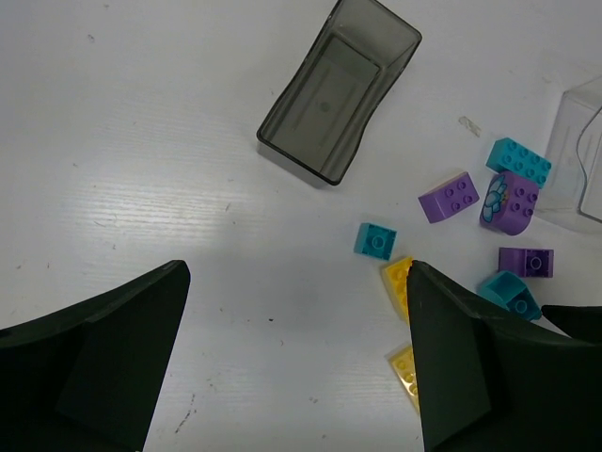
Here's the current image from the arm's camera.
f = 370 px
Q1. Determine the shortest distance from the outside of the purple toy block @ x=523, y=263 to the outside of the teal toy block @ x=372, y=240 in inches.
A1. 5.2

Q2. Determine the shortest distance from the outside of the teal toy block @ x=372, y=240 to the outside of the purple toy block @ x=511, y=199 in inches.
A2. 4.2

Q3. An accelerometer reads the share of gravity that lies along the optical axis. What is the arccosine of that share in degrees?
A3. 11

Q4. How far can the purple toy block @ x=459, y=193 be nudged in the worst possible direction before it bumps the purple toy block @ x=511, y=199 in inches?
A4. 0.7

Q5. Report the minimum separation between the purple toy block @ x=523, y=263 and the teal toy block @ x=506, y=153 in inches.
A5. 2.6

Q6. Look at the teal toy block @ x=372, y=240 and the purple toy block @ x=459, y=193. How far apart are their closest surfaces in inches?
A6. 1.8

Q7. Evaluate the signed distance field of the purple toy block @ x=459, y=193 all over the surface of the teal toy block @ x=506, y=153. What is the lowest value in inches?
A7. 1.3

